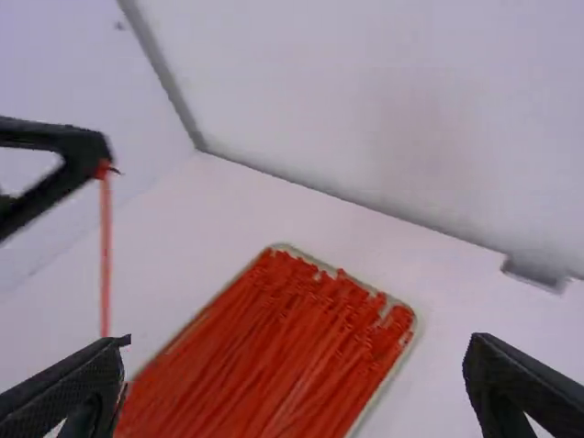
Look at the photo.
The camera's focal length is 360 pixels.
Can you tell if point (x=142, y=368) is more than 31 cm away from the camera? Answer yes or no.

yes

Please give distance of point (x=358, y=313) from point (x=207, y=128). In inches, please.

23.2

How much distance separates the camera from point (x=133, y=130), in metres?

0.772

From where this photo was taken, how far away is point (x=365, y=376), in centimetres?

38.0

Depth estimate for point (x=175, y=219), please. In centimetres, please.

71.1

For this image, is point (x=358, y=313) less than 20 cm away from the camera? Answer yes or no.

no

